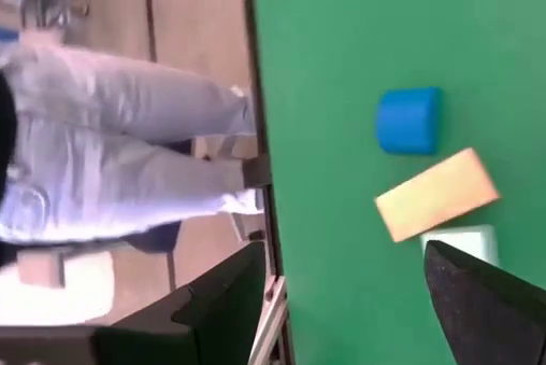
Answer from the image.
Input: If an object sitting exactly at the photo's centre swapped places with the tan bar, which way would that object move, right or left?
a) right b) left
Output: a) right
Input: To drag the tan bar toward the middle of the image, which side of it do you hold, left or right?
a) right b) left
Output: b) left
